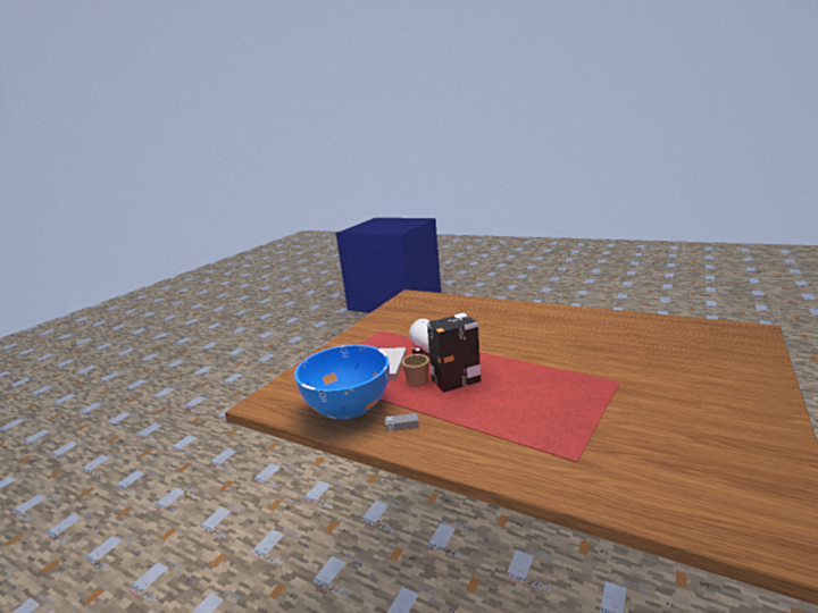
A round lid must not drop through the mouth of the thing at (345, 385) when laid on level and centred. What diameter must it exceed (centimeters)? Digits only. 17.9
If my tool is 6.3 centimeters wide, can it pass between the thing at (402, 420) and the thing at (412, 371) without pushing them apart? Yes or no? yes
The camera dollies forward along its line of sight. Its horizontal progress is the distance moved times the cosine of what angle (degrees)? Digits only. 21
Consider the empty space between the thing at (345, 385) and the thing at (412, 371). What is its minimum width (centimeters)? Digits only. 5.0
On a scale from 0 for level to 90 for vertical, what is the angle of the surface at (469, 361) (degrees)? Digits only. 90
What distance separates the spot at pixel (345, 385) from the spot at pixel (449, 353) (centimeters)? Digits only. 23.9
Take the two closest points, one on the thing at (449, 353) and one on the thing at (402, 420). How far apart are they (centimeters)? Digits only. 10.5
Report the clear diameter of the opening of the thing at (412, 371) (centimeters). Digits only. 5.1
